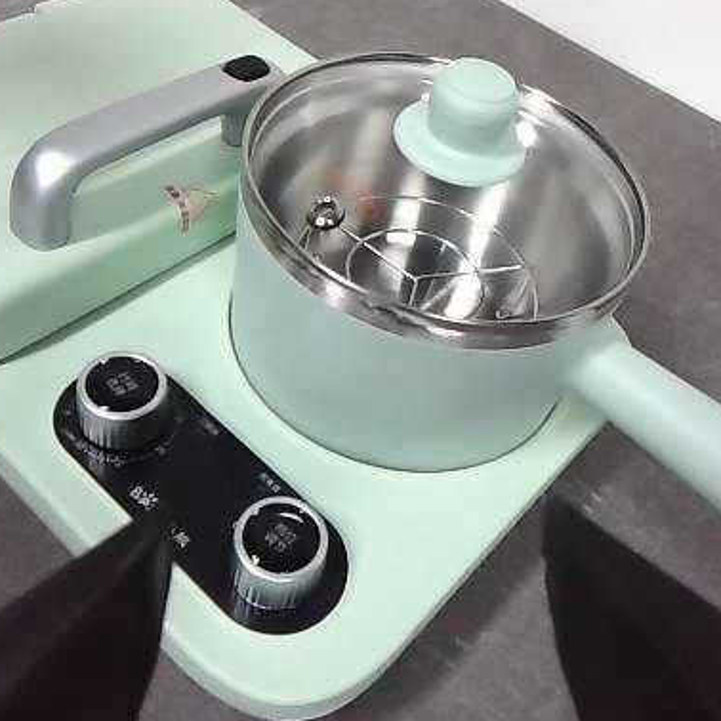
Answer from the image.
For the lid at pixel <407, 241>, what's the left/right correction for the gripper? In meters, please. Round it.
Answer: 0.02 m right.
How much approach distance remains between the fingertips and the lid at pixel <407, 241>? In meters, please. Round it.
Answer: ~0.27 m.
